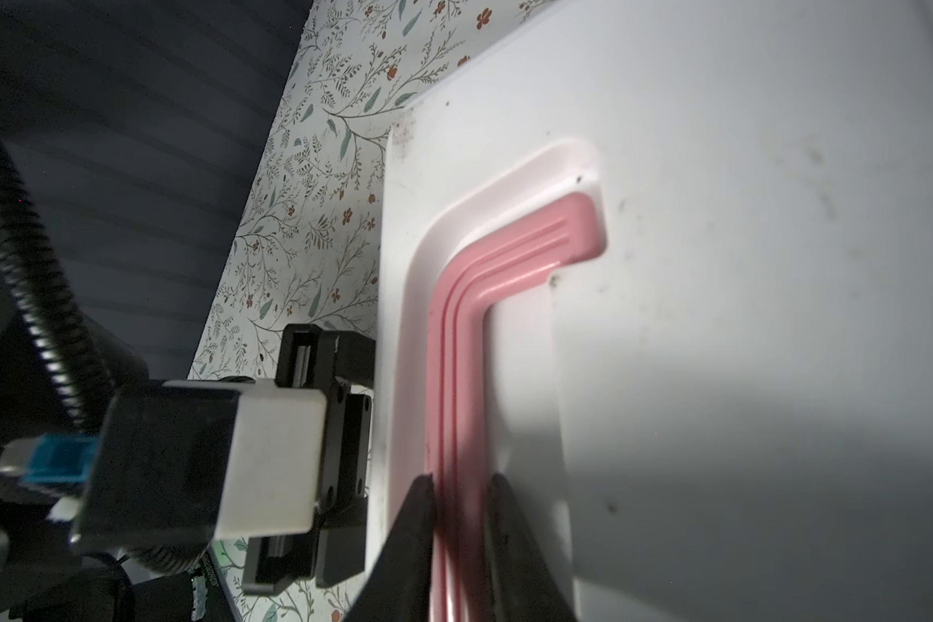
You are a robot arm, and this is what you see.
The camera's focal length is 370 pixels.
lateral/vertical alignment correction for the pink handle located at (x=461, y=319)
Report lengths in cm.
right: 0.1, then up: 3.3
How far must the jaws travel forward to reach the level of the pink handle located at (x=461, y=319)? Report lengths in cm. Digits only.
2.8
